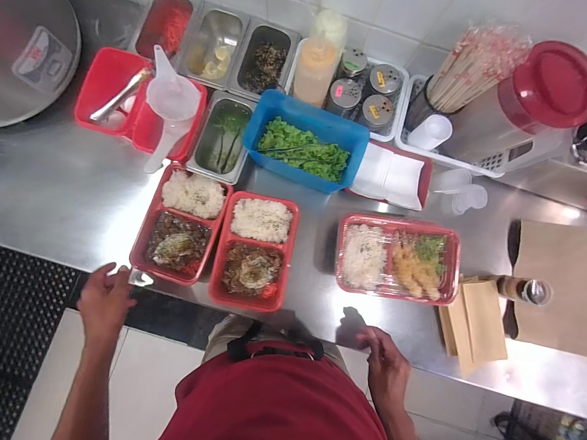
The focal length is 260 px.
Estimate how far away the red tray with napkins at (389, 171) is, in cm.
54.2
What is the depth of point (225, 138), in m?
0.50
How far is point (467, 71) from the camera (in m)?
0.43
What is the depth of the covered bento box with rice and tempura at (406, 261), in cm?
48.6
